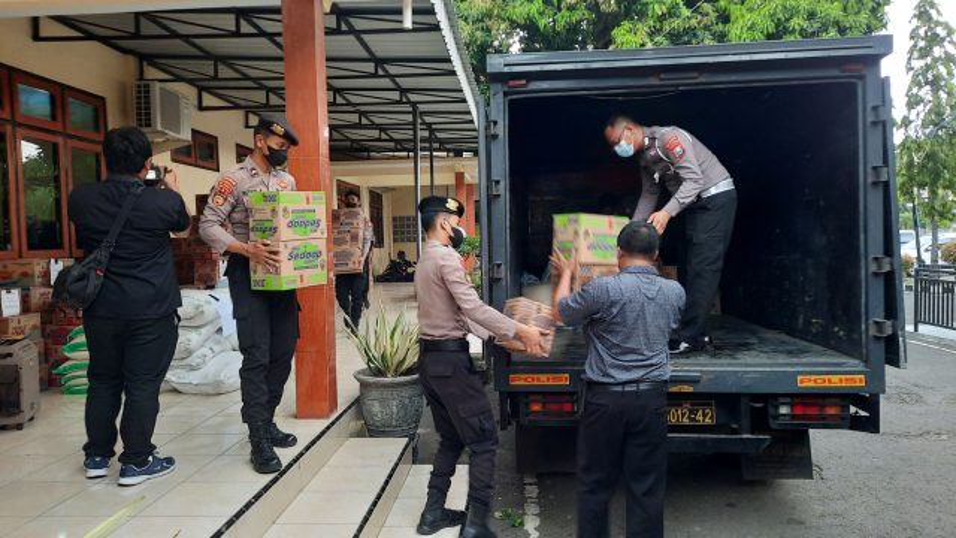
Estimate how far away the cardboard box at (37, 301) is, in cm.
549.6
